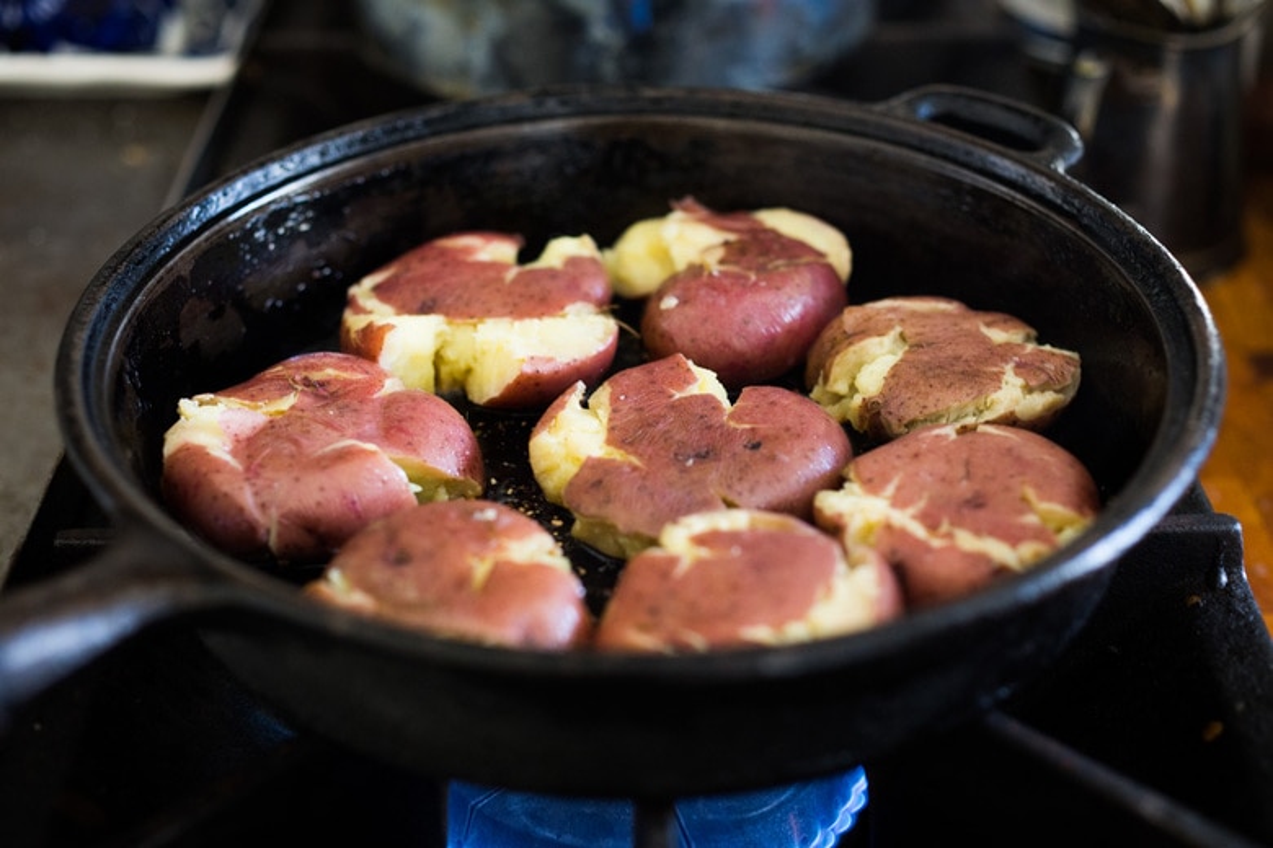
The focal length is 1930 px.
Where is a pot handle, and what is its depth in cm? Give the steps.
Location: (994, 123)
Endpoints: (883, 101), (1082, 149)
Size in the image = √((1082 − 883)² + (149 − 101)²) = 205 px
Physical size ≈ 5.6 cm
Distance = focal length × physical size / size in the image = 1930 × 5.6 / 205 = 52.7 cm
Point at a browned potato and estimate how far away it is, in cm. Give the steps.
Location: (679, 452)
Endpoints: (532, 462), (846, 439)
Size in the image = √((846 − 532)² + (462 − 439)²) = 315 px
Physical size ≈ 7.5 cm
Distance = focal length × physical size / size in the image = 1930 × 7.5 / 315 = 46.0 cm
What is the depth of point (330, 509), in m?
0.440
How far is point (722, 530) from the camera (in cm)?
42.1
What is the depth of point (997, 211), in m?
0.506
